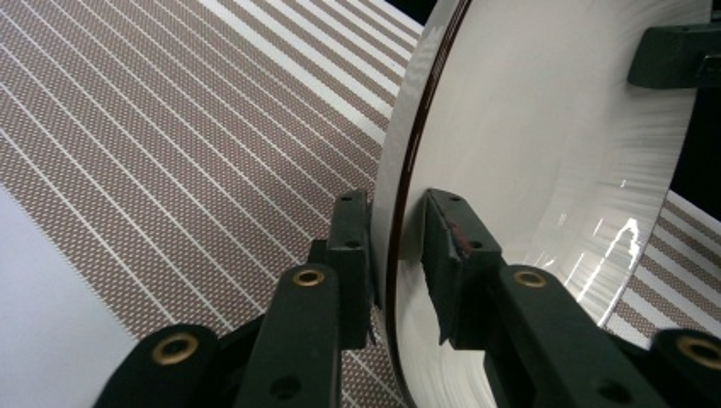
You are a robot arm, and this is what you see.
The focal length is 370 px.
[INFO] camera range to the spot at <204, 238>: 15.9 centimeters
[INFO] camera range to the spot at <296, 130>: 20.8 centimeters
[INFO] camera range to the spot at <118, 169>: 16.7 centimeters
